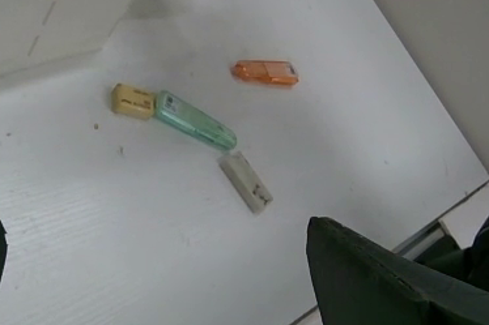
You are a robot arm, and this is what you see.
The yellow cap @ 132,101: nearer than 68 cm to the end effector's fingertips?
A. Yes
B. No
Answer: A. Yes
